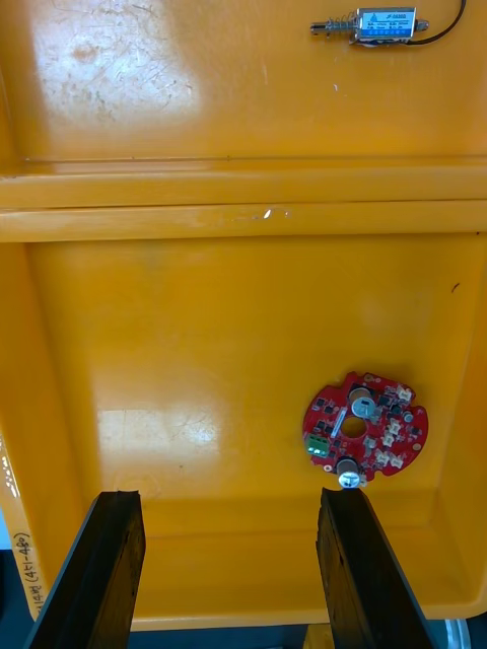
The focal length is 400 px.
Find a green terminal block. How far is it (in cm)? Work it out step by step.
Pixel: (314, 444)
Endpoints: (307, 443), (328, 448)
Size in the image = sqrt((328 - 307)^2 + (448 - 443)^2) = 22 px
Actual size: about 1.6 cm
Depth = focal length * actual size / size in the image = 400 * 1.6 / 22 = 29.1 cm
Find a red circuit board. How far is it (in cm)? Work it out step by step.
Pixel: (393, 433)
Endpoints: (307, 412), (425, 441)
Size in the image = sqrt((425 - 307)^2 + (441 - 412)^2) = 122 px
Actual size: about 9.1 cm
Depth = focal length * actual size / size in the image = 400 * 9.1 / 122 = 29.8 cm
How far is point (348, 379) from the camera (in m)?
0.29
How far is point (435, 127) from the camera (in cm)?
23.3
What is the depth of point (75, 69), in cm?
22.0
